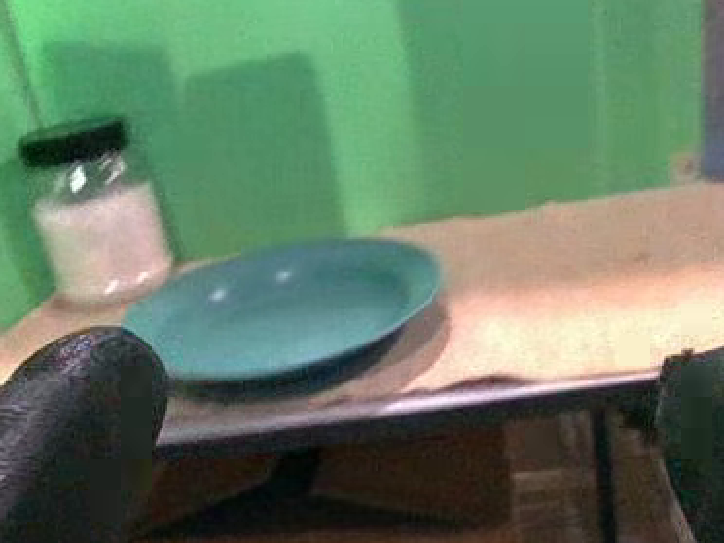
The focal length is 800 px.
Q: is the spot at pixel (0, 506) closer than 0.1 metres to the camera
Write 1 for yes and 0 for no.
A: 1
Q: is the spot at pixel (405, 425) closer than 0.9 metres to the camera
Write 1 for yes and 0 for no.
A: 1
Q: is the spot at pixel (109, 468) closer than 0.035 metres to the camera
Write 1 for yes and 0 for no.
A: 0
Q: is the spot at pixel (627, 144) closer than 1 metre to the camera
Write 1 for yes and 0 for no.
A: 1
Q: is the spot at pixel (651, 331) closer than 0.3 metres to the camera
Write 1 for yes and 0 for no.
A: 0
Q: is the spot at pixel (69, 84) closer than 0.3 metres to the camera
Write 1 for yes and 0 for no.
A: 0
